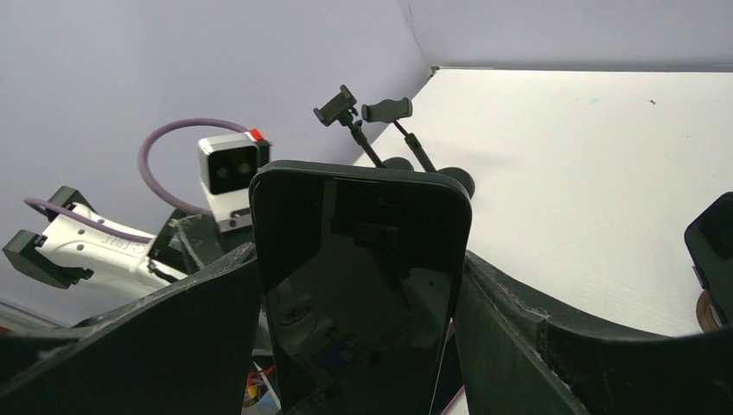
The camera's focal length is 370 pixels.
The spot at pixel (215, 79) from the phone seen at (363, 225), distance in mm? 750 millimetres
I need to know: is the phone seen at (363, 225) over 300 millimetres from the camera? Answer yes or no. no
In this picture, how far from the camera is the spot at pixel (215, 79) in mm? 753 millimetres
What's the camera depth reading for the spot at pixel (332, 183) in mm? 115 millimetres
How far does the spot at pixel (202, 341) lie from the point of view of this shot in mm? 86 millimetres
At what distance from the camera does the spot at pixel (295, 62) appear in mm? 836 millimetres
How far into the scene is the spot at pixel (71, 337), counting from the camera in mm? 48 millimetres
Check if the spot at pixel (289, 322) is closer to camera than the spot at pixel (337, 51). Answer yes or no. yes
